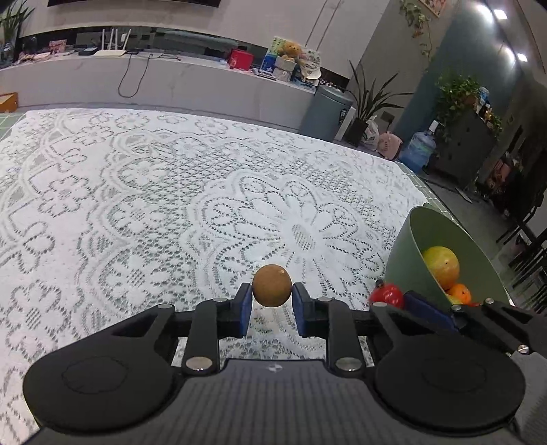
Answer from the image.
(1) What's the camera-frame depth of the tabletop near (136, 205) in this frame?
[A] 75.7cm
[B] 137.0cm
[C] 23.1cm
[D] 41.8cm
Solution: [C]
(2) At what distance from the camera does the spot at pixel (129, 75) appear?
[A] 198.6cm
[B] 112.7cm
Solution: [B]
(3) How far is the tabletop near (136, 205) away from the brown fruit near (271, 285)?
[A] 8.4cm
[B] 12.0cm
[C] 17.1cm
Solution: [C]
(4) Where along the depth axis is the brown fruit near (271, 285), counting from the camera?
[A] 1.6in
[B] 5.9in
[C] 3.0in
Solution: [B]
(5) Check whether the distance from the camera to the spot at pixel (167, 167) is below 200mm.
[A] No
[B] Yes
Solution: [A]
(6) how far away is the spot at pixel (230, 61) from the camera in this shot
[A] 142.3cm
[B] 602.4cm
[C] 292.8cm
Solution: [A]
